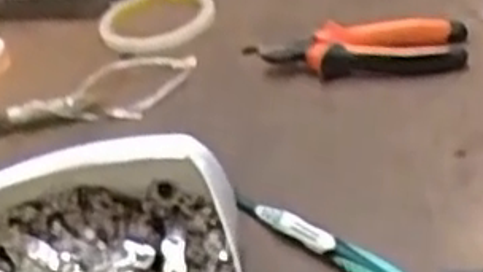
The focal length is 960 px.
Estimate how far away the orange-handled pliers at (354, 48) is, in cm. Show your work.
Opposite edges: (242, 51), (467, 41)
True size across the line of sight ≈ 17.1 cm
Size in pixels = √((467 - 242)² + (51 - 41)²) = 225 px
Distance from the camera = focal length · true size / size in pixels = 960 · 17.1 / 225 = 73.0 cm
